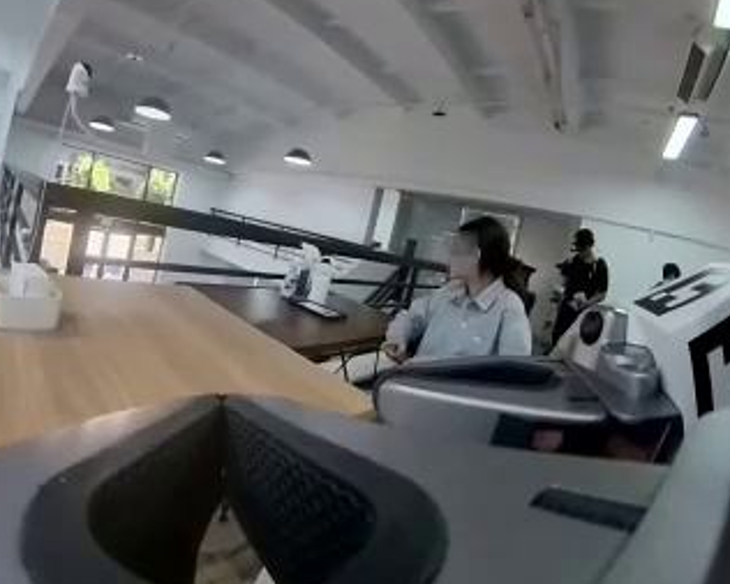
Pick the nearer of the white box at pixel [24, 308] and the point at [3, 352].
Closer: the point at [3, 352]
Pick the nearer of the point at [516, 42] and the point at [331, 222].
Closer: the point at [516, 42]
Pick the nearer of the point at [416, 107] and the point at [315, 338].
Closer: the point at [315, 338]
